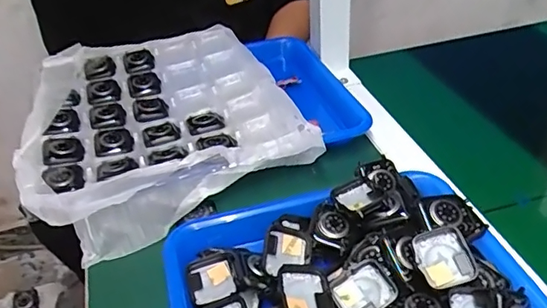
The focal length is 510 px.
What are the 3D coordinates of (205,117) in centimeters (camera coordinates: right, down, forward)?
(-7.2, -3.9, 53.9)

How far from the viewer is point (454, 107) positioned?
0.860 m

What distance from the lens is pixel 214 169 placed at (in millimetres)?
471

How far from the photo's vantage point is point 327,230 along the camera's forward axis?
0.402 m

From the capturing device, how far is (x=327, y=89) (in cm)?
71.3

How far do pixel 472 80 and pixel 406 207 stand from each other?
1.608 feet

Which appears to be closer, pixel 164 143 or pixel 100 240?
pixel 100 240

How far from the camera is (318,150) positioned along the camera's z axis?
1.536ft

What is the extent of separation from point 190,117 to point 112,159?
9.4 centimetres

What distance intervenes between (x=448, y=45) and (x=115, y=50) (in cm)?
47.1

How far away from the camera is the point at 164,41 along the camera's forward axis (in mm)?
668

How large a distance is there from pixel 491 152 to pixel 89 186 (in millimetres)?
737

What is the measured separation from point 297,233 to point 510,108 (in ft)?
2.014

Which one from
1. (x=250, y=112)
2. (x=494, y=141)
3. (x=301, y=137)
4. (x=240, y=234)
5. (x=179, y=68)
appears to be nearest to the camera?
(x=240, y=234)

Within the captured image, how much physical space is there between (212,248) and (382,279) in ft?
0.467

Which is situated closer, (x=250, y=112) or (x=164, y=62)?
(x=250, y=112)

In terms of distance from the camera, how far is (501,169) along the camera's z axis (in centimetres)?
95.2

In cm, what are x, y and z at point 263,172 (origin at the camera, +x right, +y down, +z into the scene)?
(-1.0, 1.7, 48.9)

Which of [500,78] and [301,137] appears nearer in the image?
[301,137]

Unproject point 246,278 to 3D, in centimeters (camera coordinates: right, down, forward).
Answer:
(-2.0, 9.2, 37.6)

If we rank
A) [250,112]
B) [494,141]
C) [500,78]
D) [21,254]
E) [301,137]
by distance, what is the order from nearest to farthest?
[301,137], [250,112], [500,78], [494,141], [21,254]

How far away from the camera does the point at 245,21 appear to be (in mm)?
1110

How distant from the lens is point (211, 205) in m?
0.480
